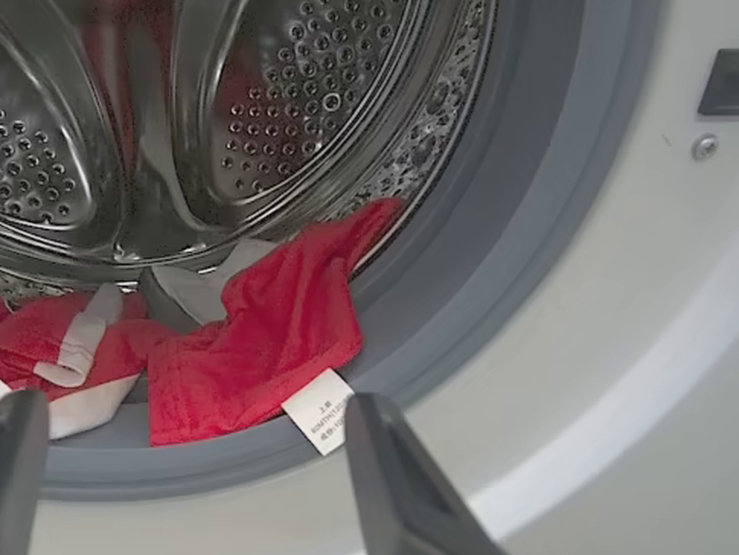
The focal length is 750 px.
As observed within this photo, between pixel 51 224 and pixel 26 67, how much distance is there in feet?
0.415

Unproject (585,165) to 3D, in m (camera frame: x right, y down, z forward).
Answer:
(0.071, -0.037, 0.276)

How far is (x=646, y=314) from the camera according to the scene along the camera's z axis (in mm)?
303

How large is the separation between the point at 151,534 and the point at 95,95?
0.359 metres

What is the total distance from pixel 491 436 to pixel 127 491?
0.154 m

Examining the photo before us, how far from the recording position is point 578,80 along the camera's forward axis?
25.8cm

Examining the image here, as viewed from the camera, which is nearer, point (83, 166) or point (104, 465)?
point (104, 465)

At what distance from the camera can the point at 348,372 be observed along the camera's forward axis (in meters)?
0.308

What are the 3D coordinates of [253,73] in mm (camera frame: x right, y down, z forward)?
(-91, -157, 588)

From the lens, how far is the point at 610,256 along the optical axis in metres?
0.299

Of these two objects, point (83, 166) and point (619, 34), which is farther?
point (83, 166)

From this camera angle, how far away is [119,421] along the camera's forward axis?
0.294m

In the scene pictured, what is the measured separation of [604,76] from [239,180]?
0.405 m

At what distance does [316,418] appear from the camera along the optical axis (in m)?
0.311

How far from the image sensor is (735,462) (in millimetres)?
359

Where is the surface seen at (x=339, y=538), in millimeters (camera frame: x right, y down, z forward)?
(-13, 118, 332)

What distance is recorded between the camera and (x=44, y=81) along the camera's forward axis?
1.727ft

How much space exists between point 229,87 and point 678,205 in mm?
383

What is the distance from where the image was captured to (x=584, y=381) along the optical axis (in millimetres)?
310

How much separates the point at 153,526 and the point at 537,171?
0.687ft
